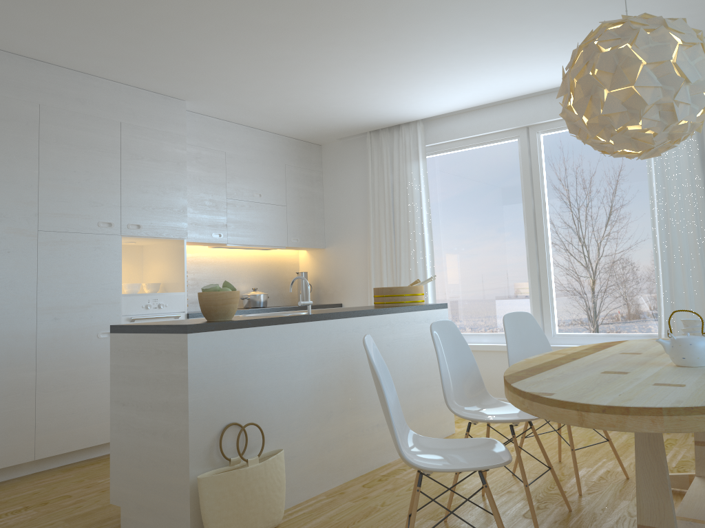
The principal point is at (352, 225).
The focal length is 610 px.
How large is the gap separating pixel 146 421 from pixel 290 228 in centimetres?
357

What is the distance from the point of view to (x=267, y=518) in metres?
2.74

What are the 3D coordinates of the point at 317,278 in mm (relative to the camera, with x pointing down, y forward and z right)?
(585, 6691, -382)

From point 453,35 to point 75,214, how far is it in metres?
2.83

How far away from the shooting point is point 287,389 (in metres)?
3.12

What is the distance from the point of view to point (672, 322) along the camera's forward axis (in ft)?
14.8

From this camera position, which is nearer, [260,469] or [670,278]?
[260,469]

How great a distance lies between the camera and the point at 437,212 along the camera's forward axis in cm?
595

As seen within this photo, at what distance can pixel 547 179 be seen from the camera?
5.32 m

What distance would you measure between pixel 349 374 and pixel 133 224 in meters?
2.09

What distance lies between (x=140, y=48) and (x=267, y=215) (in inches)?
92.0

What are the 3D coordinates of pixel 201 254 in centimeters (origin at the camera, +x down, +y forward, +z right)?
(27, 577, -143)

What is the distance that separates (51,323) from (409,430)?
2.72 m

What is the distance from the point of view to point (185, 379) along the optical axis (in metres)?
2.65

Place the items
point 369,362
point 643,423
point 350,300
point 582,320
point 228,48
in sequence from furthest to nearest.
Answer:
point 350,300
point 582,320
point 228,48
point 369,362
point 643,423

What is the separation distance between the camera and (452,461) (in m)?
2.16

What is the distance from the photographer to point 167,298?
475 cm

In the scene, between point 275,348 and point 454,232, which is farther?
point 454,232

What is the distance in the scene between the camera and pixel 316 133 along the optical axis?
6.27 meters

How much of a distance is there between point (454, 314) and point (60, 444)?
3.44m

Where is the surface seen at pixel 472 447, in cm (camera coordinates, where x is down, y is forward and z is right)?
(83, 229, 45)

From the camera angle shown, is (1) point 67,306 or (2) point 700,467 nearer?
(2) point 700,467

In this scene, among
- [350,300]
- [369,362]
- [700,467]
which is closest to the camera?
[369,362]
